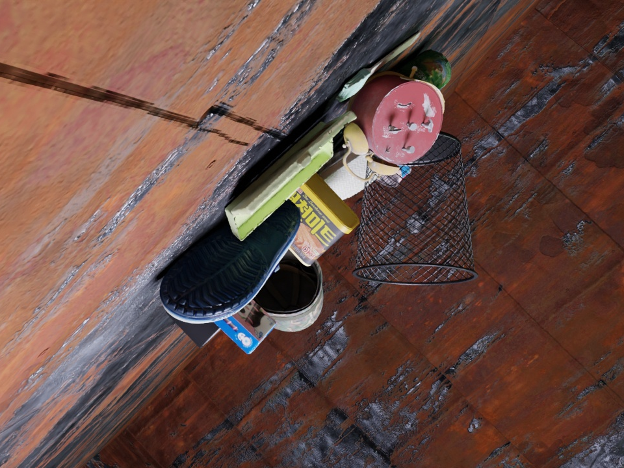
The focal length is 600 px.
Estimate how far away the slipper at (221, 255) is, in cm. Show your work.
Edges: (169, 315), (300, 210)
Real size across the line of sight ~ 23.1 cm
Size in pixels = sqrt((300 - 169)**2 + (315 - 210)**2) = 168 px
Distance from the camera = focal length * real size / size in pixels = 600 * 23.1 / 168 = 82.5 cm
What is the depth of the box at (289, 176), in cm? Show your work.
Edges: (230, 227), (354, 113)
Real size across the line of sight ~ 21.5 cm
Size in pixels = sqrt((354 - 230)**2 + (227 - 113)**2) = 168 px
Distance from the camera = focal length * real size / size in pixels = 600 * 21.5 / 168 = 76.8 cm
